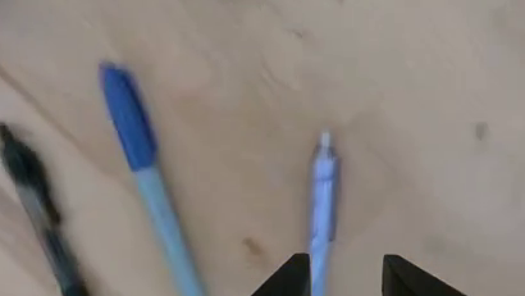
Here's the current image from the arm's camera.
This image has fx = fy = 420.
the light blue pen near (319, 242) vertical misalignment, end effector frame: Down 4cm
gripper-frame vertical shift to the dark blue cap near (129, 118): Up 2cm
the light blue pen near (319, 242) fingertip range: 11cm
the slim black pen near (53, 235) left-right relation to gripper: Left
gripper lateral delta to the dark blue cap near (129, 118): Left 9cm
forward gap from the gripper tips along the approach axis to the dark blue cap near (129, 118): 10cm
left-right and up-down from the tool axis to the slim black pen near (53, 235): Left 14cm, down 4cm
